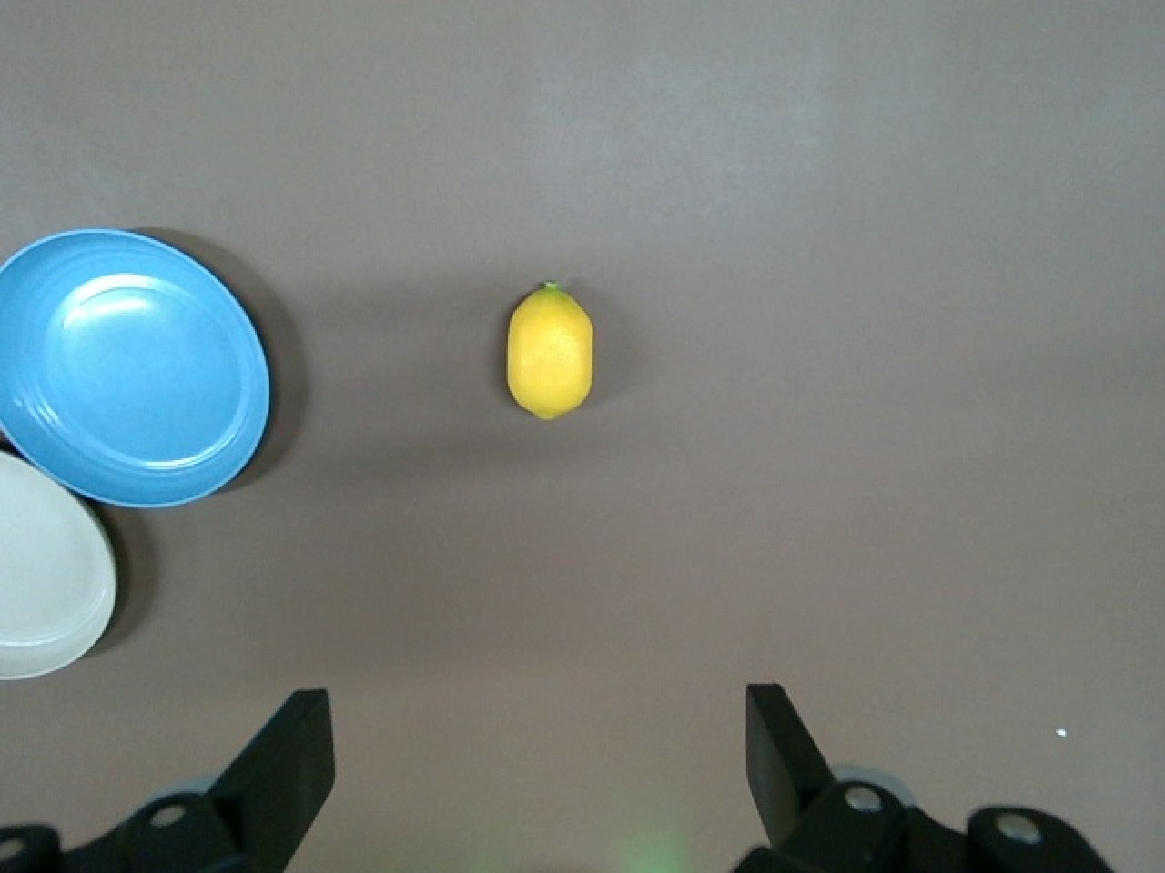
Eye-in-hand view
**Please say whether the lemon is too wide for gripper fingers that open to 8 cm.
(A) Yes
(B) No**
(B)

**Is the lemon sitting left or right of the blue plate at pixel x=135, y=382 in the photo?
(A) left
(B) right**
(B)

